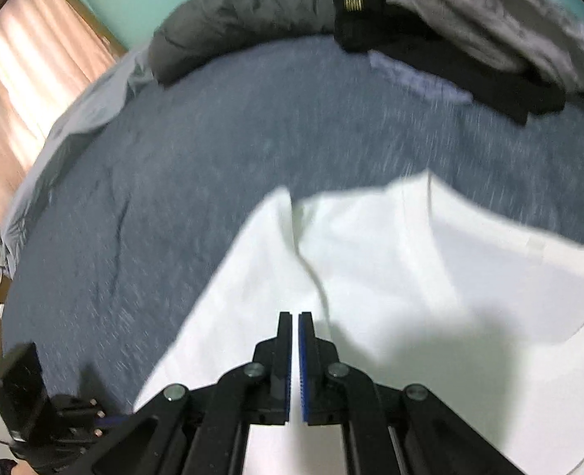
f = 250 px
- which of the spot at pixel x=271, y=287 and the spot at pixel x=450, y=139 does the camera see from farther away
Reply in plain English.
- The spot at pixel x=450, y=139, by depth.
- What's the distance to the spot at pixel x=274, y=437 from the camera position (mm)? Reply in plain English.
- Its depth is about 113 mm.
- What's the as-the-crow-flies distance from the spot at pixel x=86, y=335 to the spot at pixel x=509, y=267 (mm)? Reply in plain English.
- The distance is about 414 mm.
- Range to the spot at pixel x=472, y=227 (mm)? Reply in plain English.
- About 141 mm.
